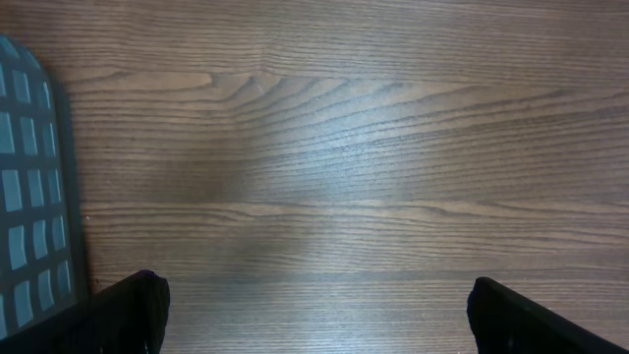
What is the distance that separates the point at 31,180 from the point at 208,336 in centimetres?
20.1

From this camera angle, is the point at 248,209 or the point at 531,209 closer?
the point at 248,209

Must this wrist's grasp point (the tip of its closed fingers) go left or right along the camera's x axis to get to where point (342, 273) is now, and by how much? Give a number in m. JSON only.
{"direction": "right", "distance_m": 0.027}

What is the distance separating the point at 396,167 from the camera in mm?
321

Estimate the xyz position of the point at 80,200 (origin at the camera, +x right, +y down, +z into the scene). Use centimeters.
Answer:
(-21.9, 2.0, 29.2)

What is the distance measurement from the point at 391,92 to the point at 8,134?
30.0cm

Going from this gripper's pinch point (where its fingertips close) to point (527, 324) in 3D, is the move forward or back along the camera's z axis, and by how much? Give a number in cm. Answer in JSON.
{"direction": "back", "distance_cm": 2.4}

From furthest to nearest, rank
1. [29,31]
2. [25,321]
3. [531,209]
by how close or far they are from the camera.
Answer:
[531,209], [29,31], [25,321]

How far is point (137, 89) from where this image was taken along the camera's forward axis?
29.3 cm

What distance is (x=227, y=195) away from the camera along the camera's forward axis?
305 millimetres

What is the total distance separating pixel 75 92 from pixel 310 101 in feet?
0.71

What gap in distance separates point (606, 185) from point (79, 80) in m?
0.55

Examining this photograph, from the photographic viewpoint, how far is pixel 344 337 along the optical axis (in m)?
0.32

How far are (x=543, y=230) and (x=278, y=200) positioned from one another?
28.4 cm

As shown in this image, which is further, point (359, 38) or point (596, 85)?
point (596, 85)

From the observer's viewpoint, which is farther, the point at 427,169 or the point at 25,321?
the point at 427,169

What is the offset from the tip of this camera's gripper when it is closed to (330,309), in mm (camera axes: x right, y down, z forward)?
(15, 98, 225)

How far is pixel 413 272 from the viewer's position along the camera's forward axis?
0.33 meters

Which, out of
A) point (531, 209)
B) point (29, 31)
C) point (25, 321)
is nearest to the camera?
point (25, 321)

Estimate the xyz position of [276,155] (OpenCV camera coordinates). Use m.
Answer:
(-0.039, -0.022, 0.309)

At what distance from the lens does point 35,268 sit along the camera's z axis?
0.21 metres

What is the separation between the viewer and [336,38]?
0.31 metres

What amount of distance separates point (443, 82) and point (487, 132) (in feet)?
0.23

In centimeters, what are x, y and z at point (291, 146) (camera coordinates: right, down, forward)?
(-2.5, -3.1, 31.0)

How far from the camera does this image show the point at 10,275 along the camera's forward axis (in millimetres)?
193

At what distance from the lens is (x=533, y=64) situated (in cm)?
33.2

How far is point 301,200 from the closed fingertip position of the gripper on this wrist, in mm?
218
